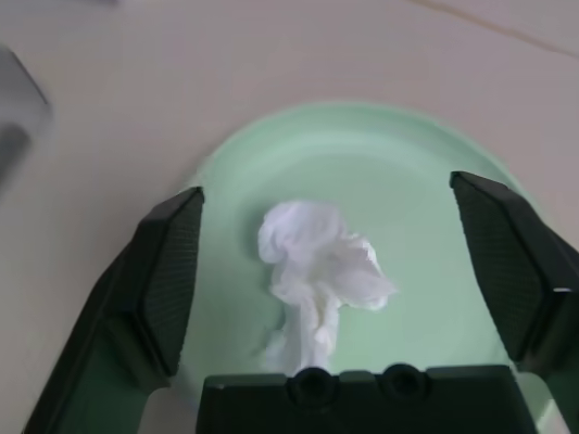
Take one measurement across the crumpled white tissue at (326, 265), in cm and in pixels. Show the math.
Real size ≈ 7.3 cm
Endpoints: (321, 202), (333, 352)
Size in the image = sqrt((333 - 321)^2 + (352 - 202)^2) = 150 px
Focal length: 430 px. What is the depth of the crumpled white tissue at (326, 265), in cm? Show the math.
Depth = focal length * real size / size in the image = 430 * 7.3 / 150 = 20.9 cm
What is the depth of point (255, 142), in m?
0.24
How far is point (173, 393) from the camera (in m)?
0.18
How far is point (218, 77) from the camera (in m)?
0.29
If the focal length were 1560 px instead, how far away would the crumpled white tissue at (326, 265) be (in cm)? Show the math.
Depth = focal length * real size / size in the image = 1560 * 7.3 / 150 = 75.9 cm
